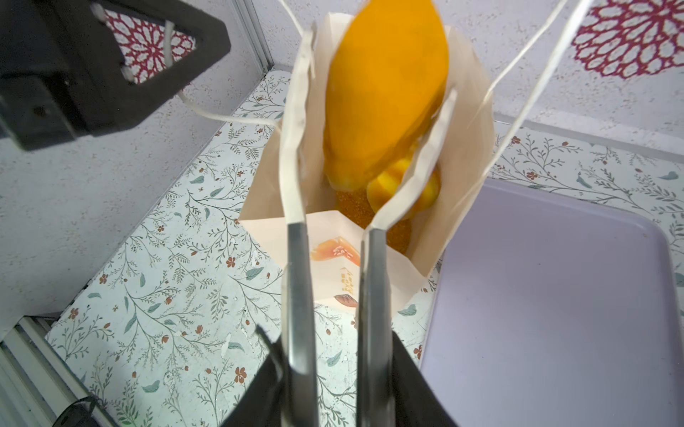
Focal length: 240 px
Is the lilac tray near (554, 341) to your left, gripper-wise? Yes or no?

No.

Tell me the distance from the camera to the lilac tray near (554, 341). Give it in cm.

30.2

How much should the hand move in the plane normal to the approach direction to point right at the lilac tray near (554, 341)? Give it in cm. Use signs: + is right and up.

(27.4, -19.0)

